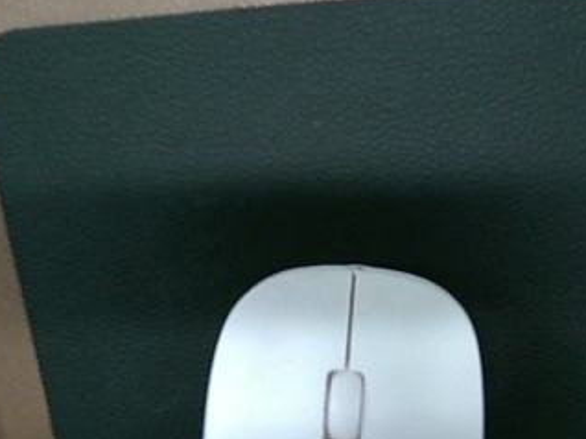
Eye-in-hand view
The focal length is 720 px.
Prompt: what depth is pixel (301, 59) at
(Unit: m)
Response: Around 0.151 m.

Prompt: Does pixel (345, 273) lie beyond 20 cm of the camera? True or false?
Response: False.

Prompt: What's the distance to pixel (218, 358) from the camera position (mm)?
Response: Around 146 mm.

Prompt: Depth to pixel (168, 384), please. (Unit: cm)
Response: Around 16.3 cm.

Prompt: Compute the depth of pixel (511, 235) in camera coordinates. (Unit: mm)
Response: Around 152 mm.

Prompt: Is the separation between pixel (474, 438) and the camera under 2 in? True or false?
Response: False.

